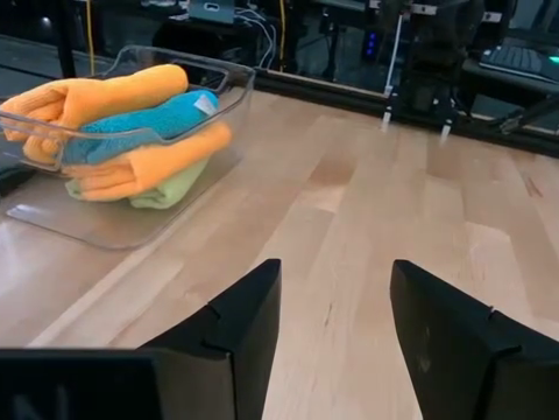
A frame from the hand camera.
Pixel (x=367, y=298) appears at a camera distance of 29.8 centimeters.
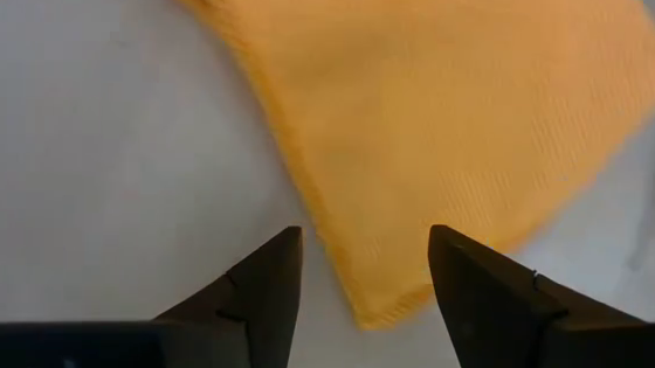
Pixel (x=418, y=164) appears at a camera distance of 13.0 centimeters.
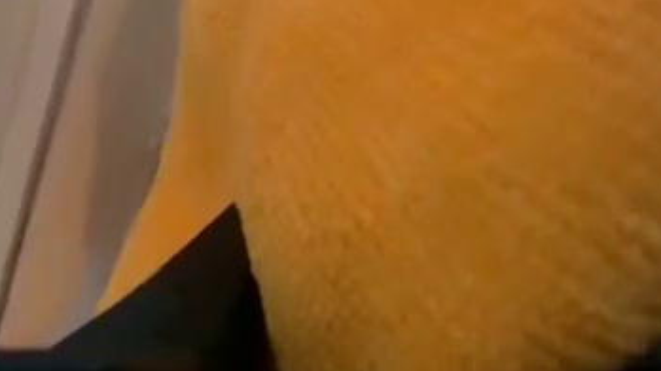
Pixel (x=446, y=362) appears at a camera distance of 6.8 centimeters.
